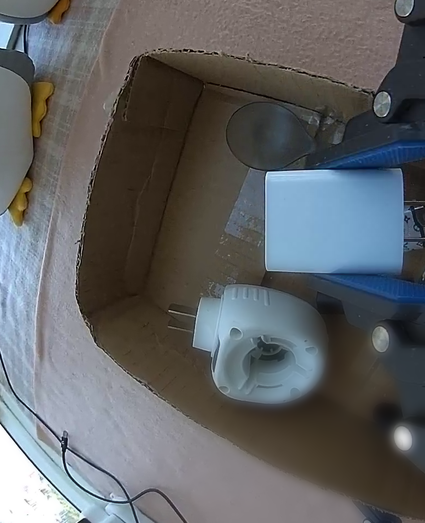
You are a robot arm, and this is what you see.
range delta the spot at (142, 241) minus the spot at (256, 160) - 4.5 cm
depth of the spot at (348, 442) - 16.6 cm
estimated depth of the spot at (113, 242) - 19.8 cm
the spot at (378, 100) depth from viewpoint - 6.9 cm
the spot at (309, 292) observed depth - 18.3 cm
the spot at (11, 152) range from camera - 26.6 cm
